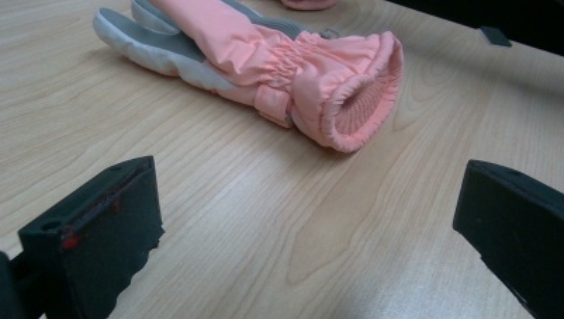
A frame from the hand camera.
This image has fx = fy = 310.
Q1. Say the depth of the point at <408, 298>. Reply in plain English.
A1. Seen from the camera, the point at <408, 298> lies at a depth of 12.9 cm.

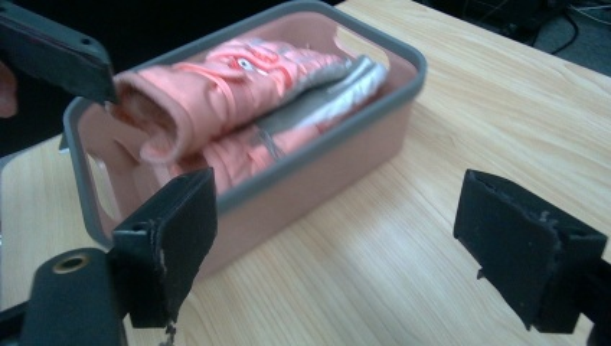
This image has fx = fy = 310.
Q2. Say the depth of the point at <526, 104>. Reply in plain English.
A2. Seen from the camera, the point at <526, 104> lies at a depth of 32.1 cm.

